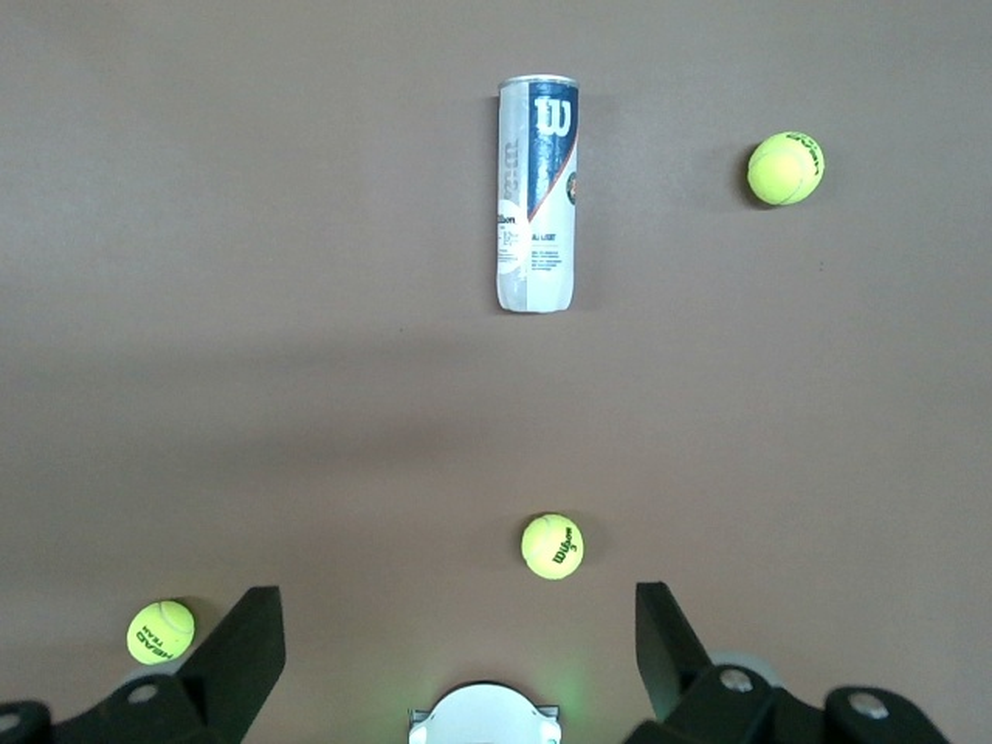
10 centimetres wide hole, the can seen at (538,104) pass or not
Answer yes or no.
Yes.
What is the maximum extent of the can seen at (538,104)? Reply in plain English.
It measures roughly 21.0 centimetres.
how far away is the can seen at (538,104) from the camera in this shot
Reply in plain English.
That's 52.8 centimetres.
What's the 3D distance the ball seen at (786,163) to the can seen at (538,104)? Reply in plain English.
roughly 23.4 centimetres
